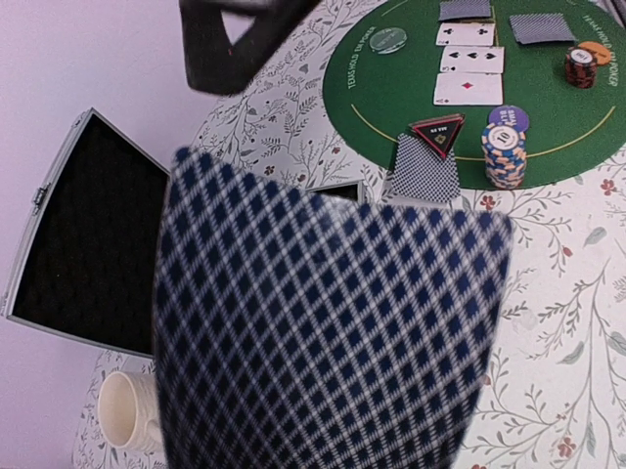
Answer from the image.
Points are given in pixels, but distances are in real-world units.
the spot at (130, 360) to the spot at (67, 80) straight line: 44 cm
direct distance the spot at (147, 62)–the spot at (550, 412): 71 cm
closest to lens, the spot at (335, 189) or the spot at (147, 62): the spot at (335, 189)
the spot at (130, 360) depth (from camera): 43 cm
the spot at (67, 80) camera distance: 38 cm
